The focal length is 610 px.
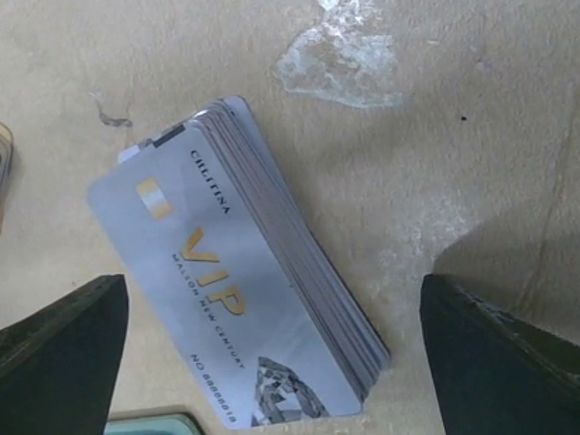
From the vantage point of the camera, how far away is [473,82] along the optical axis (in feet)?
0.416

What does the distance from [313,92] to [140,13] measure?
54 millimetres

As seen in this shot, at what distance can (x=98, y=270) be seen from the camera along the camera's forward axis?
0.219 metres

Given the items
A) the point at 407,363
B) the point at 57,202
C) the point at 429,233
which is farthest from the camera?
the point at 57,202

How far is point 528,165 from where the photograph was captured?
0.129m

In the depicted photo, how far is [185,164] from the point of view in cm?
15.6

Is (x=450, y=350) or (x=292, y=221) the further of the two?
(x=292, y=221)

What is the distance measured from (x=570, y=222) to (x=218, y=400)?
11.6 cm

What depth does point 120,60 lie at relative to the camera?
0.171m

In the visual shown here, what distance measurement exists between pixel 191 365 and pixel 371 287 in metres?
0.065

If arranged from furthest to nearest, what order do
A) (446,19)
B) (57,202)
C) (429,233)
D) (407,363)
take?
(57,202)
(407,363)
(429,233)
(446,19)

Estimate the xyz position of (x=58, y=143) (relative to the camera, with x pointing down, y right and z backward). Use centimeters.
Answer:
(-2.5, -7.6, -20.0)

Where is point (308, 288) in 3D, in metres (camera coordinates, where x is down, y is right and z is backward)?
(0.018, 0.005, -0.160)

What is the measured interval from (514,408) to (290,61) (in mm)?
91

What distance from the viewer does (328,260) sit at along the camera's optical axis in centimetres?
16.5

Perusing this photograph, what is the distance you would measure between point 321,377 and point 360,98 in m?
0.075

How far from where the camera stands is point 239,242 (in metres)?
0.159

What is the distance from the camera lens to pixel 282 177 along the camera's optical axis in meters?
0.161

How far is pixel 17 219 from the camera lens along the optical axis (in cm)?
23.0

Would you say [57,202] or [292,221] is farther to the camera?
[57,202]

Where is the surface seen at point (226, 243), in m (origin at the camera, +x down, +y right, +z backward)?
(0.007, -0.017, -0.161)

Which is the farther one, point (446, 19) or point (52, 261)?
point (52, 261)

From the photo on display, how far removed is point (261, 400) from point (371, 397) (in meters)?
0.032
